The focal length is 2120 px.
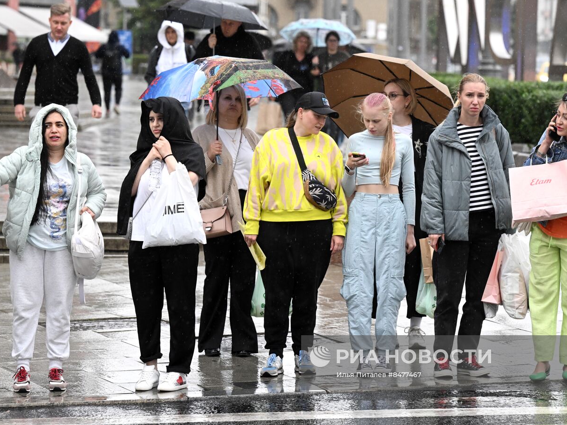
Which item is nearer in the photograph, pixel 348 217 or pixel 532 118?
pixel 348 217

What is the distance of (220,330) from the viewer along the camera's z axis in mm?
14747

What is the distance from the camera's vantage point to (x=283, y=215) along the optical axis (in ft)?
44.3

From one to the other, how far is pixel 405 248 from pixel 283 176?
1.16m

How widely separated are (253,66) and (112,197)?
12.8m

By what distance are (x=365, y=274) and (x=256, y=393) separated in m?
1.41

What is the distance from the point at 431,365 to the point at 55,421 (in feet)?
11.9

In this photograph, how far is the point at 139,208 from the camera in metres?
12.9

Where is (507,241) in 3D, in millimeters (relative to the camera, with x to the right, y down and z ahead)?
(1505, 197, 14183)

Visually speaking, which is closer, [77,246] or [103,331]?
[77,246]

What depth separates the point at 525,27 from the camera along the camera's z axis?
52.0 metres

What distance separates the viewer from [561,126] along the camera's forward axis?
44.9 feet

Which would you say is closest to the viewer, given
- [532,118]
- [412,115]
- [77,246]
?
[77,246]

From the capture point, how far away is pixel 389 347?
1388 centimetres

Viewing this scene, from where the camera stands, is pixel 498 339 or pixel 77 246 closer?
pixel 77 246

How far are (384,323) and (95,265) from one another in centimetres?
213

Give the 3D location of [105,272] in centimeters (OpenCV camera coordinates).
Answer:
(-178, 60, 2117)

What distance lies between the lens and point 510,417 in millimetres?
11796

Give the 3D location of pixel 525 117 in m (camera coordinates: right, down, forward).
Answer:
(4.08, -1.61, 35.68)

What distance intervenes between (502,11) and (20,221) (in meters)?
44.7

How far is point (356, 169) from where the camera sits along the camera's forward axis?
13.9 metres

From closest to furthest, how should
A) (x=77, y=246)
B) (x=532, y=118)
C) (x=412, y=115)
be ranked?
1. (x=77, y=246)
2. (x=412, y=115)
3. (x=532, y=118)

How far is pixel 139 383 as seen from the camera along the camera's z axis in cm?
1280
